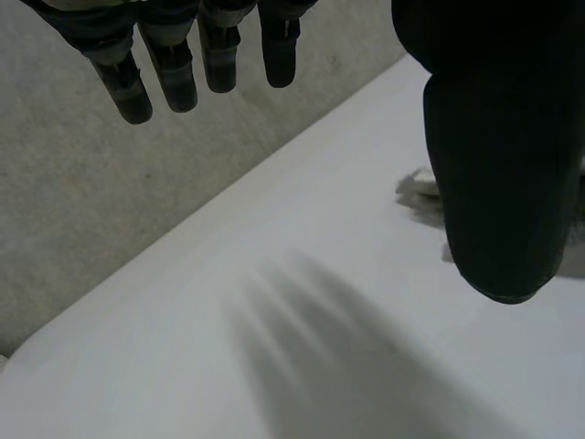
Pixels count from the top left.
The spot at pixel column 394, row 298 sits 23.6cm from the camera.
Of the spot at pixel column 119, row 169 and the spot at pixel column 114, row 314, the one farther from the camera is the spot at pixel column 119, row 169.
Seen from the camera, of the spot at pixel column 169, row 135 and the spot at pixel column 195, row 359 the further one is the spot at pixel column 169, row 135.
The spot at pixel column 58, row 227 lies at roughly 57.6cm from the camera.
